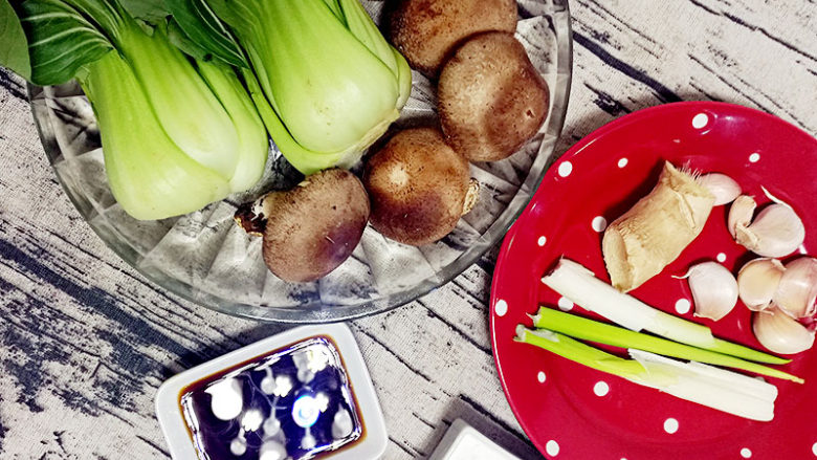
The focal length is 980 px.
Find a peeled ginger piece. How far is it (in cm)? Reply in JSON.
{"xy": [656, 228], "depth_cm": 42.2}
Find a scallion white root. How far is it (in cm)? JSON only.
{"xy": [666, 375], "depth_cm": 43.9}
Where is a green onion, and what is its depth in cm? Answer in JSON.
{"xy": [644, 343], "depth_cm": 44.1}
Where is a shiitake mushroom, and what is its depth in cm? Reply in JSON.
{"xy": [309, 224], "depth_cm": 38.0}
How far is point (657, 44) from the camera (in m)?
0.441
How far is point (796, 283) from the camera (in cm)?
43.3
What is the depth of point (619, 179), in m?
0.438
